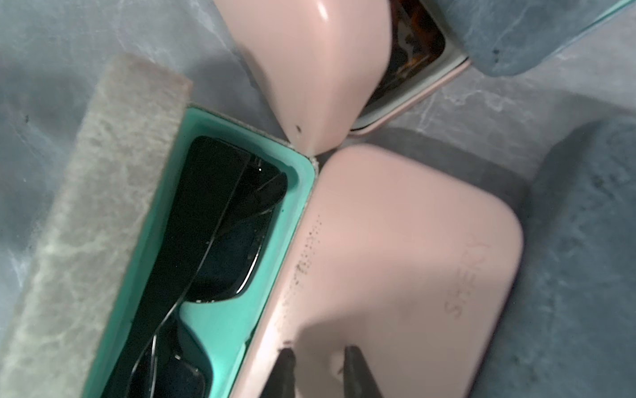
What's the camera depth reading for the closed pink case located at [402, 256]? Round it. About 9 centimetres.
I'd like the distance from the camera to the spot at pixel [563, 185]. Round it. About 9 centimetres.
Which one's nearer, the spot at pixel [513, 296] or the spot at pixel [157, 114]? The spot at pixel [157, 114].
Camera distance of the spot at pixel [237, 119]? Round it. About 13 centimetres.
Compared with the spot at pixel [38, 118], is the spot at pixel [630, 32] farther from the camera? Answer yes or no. No.
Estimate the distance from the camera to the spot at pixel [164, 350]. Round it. About 12 centimetres.
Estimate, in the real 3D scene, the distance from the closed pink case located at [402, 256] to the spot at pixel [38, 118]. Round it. About 19 centimetres.
